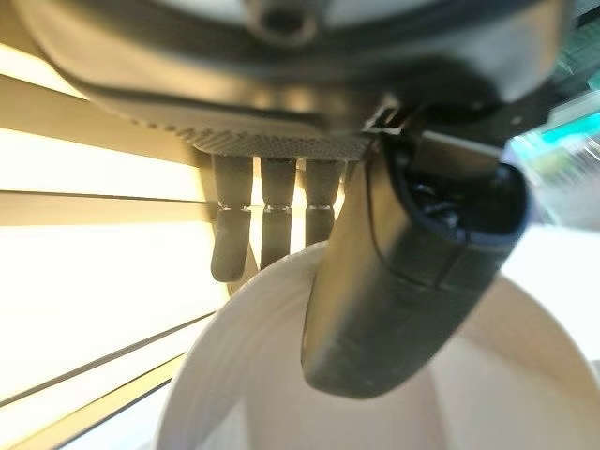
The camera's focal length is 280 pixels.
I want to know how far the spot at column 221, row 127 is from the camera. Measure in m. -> 0.066 m
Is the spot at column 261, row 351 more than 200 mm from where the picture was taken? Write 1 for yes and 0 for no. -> 0
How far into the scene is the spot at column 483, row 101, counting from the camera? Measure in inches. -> 2.0 in
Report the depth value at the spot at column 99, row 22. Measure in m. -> 0.041 m
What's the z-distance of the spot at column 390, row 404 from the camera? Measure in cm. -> 13.7 cm
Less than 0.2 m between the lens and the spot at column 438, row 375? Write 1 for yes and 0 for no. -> 1
